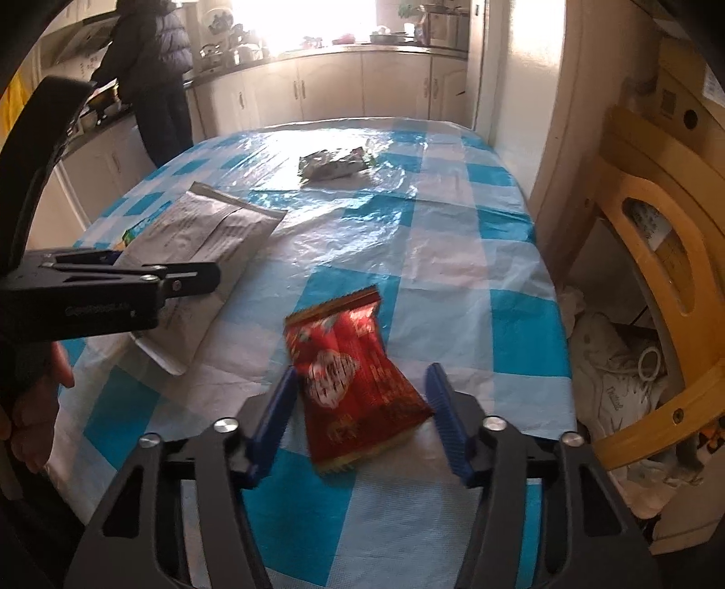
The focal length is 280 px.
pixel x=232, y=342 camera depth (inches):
5.5
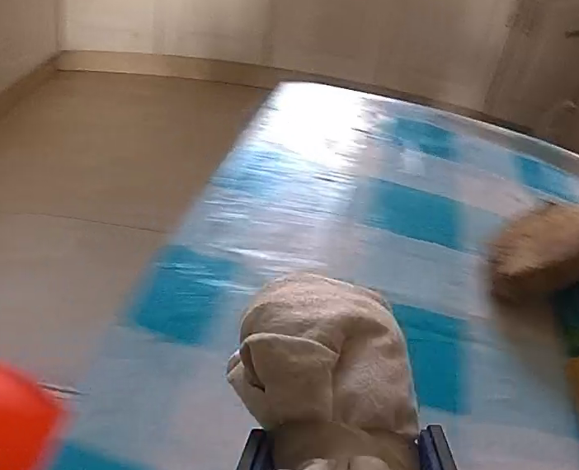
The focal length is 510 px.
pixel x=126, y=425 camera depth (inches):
6.6
